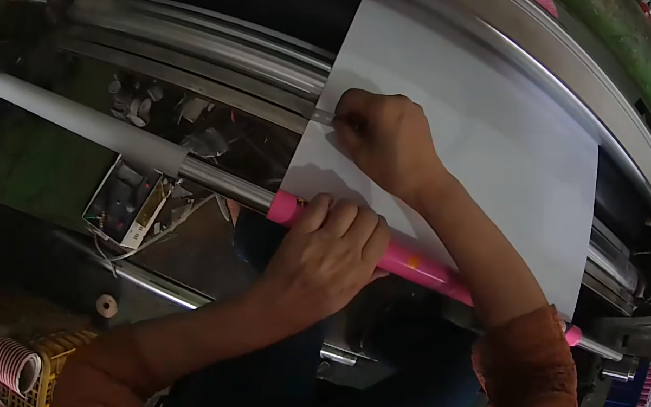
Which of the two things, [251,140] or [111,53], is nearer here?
[111,53]

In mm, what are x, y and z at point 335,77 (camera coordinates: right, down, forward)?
(13, -135, 342)

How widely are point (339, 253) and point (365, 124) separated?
0.364 ft

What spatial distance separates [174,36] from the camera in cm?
32.5

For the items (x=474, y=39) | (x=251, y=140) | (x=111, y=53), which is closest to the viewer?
(x=111, y=53)

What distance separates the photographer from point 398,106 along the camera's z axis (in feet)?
0.871

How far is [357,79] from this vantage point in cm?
34.8

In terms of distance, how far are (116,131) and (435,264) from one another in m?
0.333

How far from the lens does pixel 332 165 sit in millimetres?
331

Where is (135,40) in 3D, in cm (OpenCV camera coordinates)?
(-21.6, -19.6, 31.1)

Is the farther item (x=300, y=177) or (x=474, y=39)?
(x=474, y=39)

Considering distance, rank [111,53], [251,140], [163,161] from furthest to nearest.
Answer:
[251,140] → [111,53] → [163,161]

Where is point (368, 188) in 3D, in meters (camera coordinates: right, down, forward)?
(0.044, -0.016, 0.336)

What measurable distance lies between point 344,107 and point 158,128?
2.585 feet

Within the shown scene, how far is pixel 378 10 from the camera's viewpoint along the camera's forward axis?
1.188 feet

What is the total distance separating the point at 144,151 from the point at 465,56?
39.5 centimetres

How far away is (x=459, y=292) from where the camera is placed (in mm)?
317

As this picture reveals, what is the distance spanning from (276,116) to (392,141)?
128 millimetres

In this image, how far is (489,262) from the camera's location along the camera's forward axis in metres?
0.253

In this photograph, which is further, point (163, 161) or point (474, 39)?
point (474, 39)

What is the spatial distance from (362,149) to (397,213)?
86mm

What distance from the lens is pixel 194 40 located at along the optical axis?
13.00 inches

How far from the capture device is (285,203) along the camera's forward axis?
28.1cm
